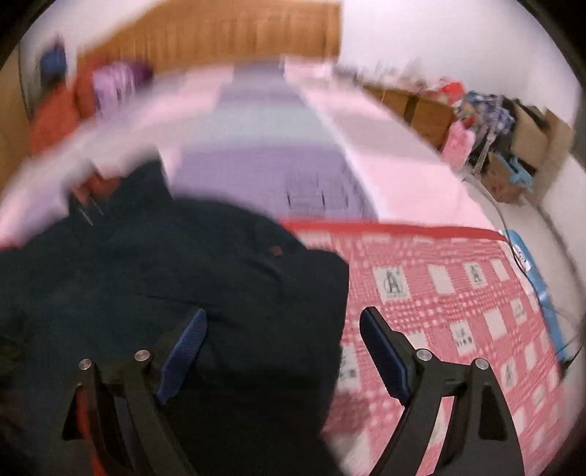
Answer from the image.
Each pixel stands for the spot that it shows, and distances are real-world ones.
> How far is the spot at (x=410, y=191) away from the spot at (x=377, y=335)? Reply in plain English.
The actual distance between the spot at (x=410, y=191) and the spot at (x=377, y=335) is close to 31.3 centimeters.
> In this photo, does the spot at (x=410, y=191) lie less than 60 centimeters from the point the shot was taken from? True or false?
true
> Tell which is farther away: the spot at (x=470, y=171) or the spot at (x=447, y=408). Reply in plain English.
Of the spot at (x=470, y=171) and the spot at (x=447, y=408), the one with the larger depth is the spot at (x=470, y=171).
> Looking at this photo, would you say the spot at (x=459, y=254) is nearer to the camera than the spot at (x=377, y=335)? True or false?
false
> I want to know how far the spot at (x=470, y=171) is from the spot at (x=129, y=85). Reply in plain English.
As the crow flies, the spot at (x=470, y=171) to the spot at (x=129, y=85) is 276.5 centimeters.
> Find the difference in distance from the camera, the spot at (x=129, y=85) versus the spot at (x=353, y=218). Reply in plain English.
The spot at (x=129, y=85) is more remote from the camera than the spot at (x=353, y=218) by 57.0 centimeters.
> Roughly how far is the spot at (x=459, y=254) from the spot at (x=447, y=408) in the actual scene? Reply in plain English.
As the crow flies, the spot at (x=459, y=254) to the spot at (x=447, y=408) is 20.1 centimeters.
